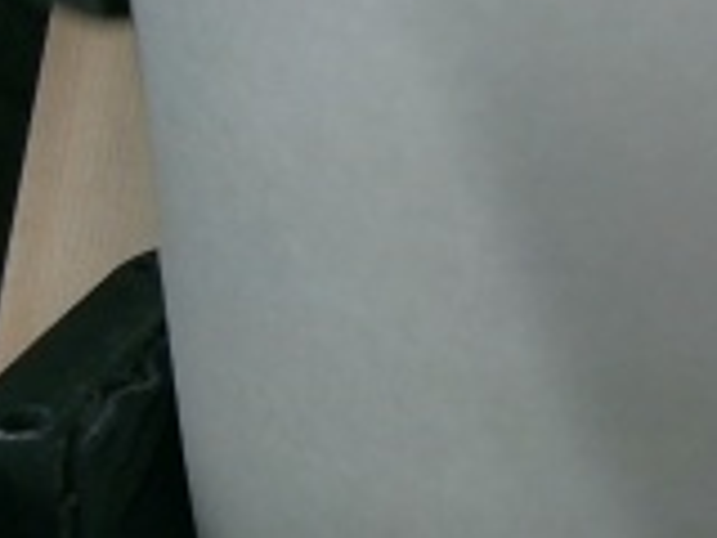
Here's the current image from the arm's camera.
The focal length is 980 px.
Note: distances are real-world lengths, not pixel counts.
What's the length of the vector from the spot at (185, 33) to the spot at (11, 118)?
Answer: around 23.3 cm
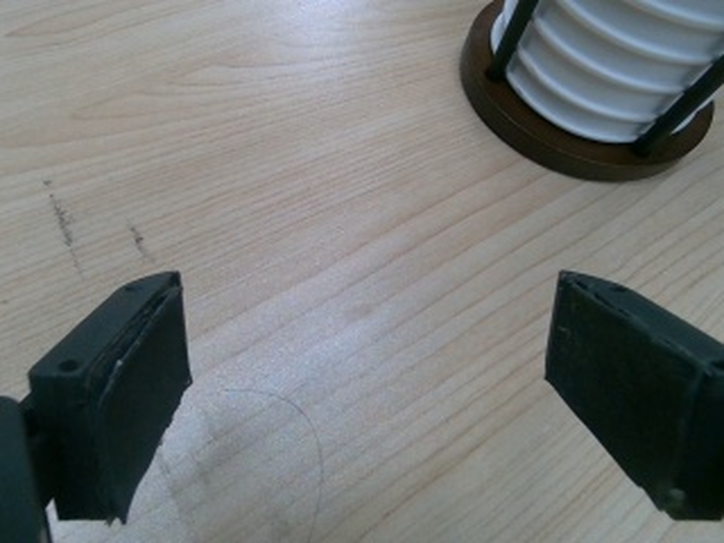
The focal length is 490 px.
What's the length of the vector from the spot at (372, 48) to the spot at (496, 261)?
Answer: around 11.2 cm
